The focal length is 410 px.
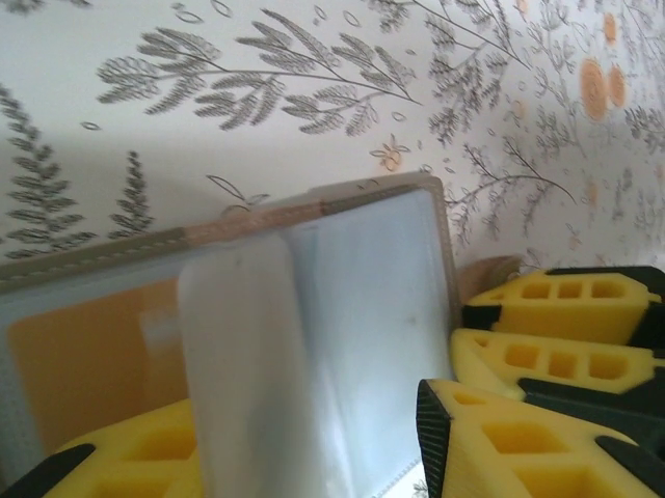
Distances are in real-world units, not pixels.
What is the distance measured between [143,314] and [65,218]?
0.028 m

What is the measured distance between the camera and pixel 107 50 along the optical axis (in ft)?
0.309

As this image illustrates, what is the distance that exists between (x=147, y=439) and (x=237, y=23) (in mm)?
106

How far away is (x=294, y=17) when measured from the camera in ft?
0.409

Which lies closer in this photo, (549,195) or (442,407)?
(442,407)

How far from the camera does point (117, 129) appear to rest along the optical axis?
0.095 meters

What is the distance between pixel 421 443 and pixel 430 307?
6.6 cm

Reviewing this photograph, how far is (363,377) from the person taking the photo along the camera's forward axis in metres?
0.128

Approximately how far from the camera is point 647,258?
1.038ft

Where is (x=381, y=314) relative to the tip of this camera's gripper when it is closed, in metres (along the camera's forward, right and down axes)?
(0.041, 0.013, -0.013)

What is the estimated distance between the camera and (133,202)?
97 millimetres

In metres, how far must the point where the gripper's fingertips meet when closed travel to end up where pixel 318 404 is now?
0.026

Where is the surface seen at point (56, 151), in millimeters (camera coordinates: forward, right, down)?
(88, -62, -22)

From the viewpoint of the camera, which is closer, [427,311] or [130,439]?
[130,439]

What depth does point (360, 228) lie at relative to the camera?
13.1cm

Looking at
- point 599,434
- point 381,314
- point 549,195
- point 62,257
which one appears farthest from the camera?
point 549,195

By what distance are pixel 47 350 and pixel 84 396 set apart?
0.014 m

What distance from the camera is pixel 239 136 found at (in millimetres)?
114

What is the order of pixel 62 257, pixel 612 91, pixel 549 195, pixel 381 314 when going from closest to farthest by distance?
pixel 62 257 < pixel 381 314 < pixel 549 195 < pixel 612 91

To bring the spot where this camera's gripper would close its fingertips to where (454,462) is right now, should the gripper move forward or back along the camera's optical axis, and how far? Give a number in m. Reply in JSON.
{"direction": "back", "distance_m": 0.027}

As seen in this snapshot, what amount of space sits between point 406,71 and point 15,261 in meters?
0.137

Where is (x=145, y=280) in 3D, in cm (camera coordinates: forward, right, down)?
(9.9, -4.7, 0.8)

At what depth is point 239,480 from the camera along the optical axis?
0.069m

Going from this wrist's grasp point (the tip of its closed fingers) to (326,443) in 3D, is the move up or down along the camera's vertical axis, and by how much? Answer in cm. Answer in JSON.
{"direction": "down", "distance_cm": 2.2}

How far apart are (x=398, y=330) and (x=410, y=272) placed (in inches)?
0.84

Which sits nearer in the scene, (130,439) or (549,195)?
(130,439)

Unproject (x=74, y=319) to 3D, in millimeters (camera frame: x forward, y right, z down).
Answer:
(90, -59, 16)
